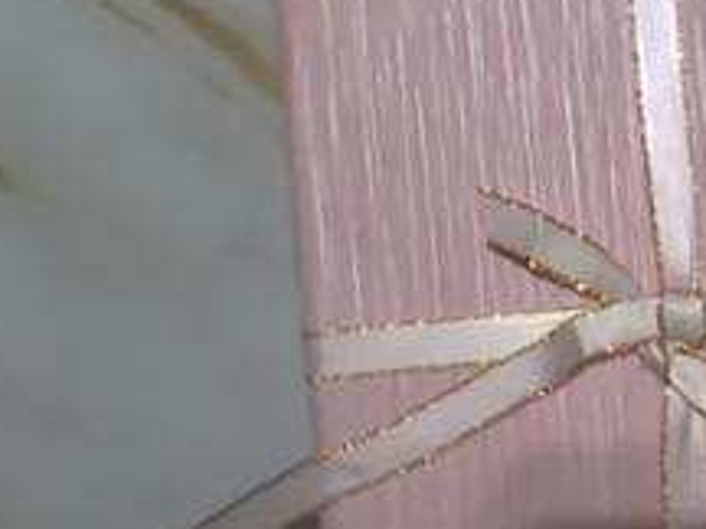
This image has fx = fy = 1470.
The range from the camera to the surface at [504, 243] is twenty-eight centimetres.
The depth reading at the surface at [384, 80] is twenty-eight centimetres.
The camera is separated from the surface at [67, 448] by thirty-seven centimetres.
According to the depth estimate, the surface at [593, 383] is twenty-eight centimetres from the camera.
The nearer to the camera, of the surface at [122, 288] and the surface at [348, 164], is the surface at [348, 164].
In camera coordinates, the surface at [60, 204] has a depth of thirty-seven centimetres.
